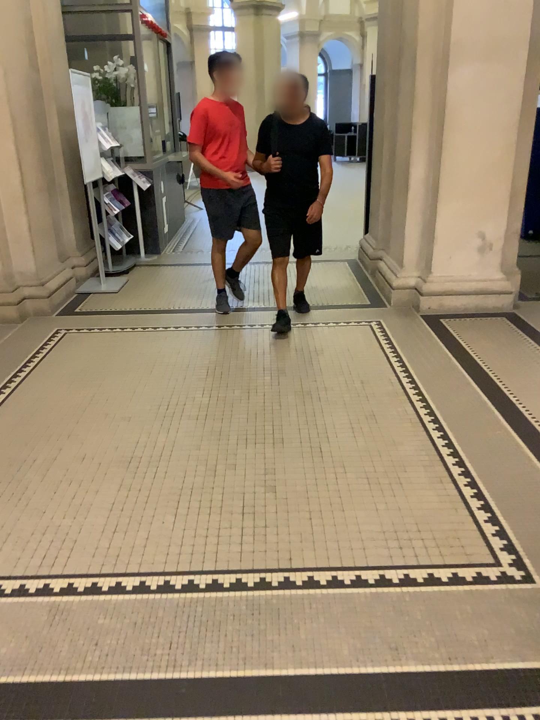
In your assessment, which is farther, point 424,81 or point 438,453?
point 424,81

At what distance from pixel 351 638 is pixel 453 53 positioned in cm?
386

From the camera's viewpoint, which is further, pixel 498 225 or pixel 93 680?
pixel 498 225

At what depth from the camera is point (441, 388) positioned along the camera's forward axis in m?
3.32

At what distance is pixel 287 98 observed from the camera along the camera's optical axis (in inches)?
159

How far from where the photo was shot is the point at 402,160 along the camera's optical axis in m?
4.66

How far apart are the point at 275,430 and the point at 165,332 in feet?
5.49

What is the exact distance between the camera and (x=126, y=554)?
212cm

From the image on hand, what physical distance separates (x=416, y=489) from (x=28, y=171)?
12.3 ft

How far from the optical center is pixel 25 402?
10.8 feet

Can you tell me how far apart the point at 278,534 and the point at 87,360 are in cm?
213

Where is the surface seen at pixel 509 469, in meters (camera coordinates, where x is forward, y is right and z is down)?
(2.56, 1.03, 0.50)

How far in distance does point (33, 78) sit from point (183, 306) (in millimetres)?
2100

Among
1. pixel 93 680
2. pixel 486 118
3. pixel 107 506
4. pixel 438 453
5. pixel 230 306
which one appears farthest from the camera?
pixel 230 306

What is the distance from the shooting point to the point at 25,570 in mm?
2055

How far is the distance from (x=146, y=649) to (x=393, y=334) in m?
2.88

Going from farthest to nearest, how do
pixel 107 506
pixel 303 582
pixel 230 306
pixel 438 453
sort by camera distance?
pixel 230 306 → pixel 438 453 → pixel 107 506 → pixel 303 582

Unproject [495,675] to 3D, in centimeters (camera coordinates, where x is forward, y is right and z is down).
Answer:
(162, 61, 87)

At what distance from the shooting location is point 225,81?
4258 mm

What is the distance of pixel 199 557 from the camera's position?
82.6 inches

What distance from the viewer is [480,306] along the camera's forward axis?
179 inches

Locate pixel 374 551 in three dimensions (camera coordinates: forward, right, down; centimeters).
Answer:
(210, 37, 70)

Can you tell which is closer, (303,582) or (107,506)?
(303,582)
